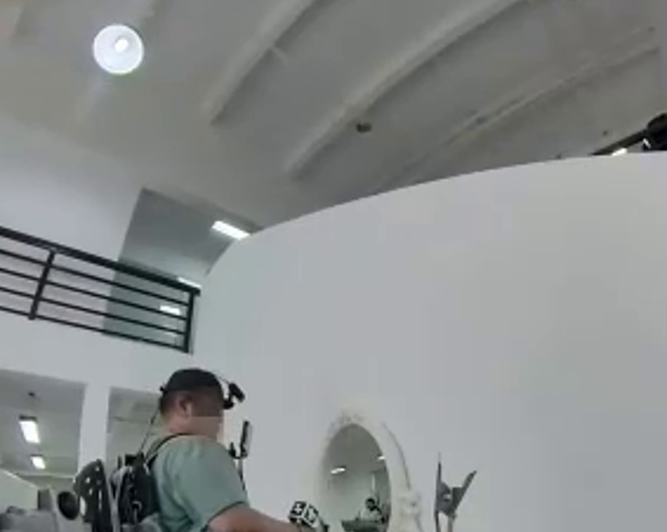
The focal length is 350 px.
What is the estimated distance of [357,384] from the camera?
1.654 m

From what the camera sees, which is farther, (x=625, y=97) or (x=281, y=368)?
(x=625, y=97)

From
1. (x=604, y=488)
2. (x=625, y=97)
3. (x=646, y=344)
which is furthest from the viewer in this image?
(x=625, y=97)

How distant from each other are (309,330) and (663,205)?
184.3 centimetres

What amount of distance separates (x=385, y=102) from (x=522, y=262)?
4.838m

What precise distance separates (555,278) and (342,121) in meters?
5.004

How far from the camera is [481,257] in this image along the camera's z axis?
1.390 metres

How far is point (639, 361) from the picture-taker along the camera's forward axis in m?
0.758

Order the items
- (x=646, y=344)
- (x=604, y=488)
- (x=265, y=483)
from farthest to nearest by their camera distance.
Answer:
1. (x=265, y=483)
2. (x=646, y=344)
3. (x=604, y=488)

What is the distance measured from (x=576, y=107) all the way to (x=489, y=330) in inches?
218.66

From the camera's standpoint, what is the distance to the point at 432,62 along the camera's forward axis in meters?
4.880

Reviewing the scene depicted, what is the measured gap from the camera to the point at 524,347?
1.081 m

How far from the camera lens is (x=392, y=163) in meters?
6.266

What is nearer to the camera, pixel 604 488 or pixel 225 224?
pixel 604 488

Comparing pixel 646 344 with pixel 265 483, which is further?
pixel 265 483

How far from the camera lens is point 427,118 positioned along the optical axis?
5.558m

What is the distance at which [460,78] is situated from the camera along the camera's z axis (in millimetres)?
5003

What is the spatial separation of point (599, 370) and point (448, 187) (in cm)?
114.0

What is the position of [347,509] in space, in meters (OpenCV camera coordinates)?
(0.003, 1.101, 1.411)

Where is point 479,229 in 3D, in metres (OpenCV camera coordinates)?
(0.596, -0.178, 1.460)

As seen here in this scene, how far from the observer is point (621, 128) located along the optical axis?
488.0 cm

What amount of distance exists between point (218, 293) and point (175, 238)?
316.0cm

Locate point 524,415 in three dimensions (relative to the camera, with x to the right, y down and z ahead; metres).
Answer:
(0.611, 0.468, 0.970)
